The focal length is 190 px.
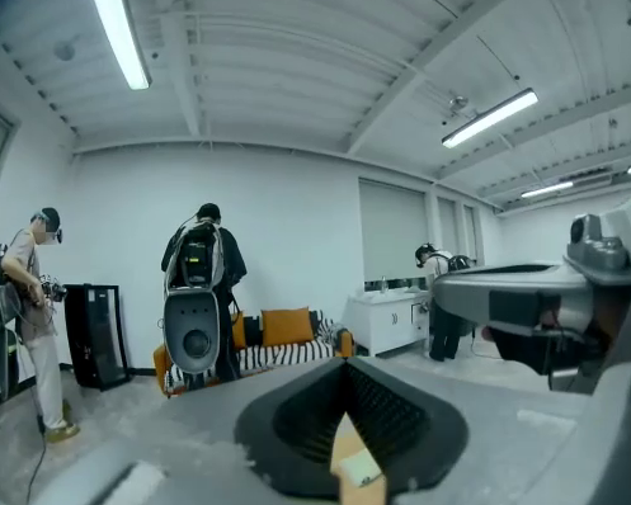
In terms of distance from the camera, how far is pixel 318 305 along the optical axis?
219.8 centimetres

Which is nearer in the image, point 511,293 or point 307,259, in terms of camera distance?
point 511,293

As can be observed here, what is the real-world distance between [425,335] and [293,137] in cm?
301.3

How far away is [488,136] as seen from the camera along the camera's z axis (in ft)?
5.721

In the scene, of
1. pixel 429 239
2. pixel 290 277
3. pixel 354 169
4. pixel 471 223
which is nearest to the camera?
pixel 290 277

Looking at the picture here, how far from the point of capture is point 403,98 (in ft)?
4.450

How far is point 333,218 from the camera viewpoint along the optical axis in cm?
238.1

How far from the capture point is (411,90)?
125.1cm

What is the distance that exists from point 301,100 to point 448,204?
130.09 inches

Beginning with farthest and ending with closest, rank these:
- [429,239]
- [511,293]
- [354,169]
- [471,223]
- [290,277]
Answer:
[471,223]
[429,239]
[354,169]
[290,277]
[511,293]

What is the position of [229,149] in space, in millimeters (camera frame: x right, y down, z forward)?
(-1054, -1239, 2100)

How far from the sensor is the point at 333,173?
2.457 meters

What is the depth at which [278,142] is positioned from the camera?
2.138 meters

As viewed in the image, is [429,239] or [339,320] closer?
[339,320]

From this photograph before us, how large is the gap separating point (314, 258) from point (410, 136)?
2.009 meters

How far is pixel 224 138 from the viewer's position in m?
1.959

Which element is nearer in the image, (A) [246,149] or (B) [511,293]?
(B) [511,293]

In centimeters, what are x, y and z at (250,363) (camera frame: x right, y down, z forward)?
(-54.6, 89.7, 141.0)

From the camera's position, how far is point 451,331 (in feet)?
5.630

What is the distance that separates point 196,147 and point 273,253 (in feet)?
5.211

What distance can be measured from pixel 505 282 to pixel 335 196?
8.120 ft

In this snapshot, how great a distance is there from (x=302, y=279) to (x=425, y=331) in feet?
5.559

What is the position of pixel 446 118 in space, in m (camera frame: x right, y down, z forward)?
(1.460, -1.588, 1.665)
